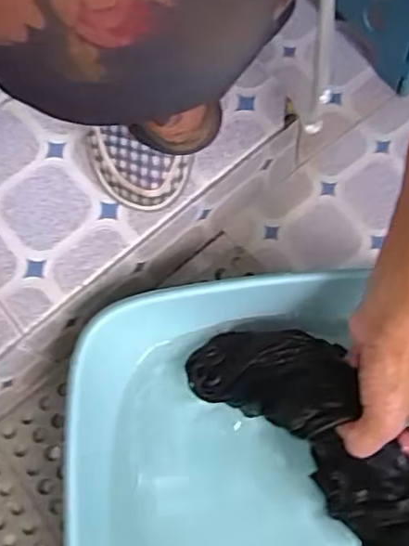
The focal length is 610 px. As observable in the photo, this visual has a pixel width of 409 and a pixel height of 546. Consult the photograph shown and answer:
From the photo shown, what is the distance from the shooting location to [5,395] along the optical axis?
0.560 m

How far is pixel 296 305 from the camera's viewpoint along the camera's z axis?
50.9cm

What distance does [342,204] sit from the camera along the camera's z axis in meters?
0.614

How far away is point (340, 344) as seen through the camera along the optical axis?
52.3cm

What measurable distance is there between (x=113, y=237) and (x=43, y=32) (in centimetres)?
36.1

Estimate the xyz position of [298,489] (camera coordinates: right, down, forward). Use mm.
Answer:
(81, 185, 520)

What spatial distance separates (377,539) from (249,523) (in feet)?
0.380

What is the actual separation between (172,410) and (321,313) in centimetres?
15.4

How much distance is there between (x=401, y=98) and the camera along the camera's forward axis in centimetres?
64.3

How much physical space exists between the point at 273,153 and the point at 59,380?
0.288 meters

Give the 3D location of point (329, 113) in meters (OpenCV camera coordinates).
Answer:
(0.135, -0.171, 0.648)

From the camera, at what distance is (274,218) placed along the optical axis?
615mm

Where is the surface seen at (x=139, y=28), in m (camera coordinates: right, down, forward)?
(-0.015, -0.059, 0.150)

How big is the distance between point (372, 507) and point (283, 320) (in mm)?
164

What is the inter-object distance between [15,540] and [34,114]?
372mm

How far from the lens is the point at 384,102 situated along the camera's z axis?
0.645 meters

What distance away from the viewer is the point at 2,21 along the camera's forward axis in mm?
148

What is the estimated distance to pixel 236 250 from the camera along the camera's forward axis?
606mm
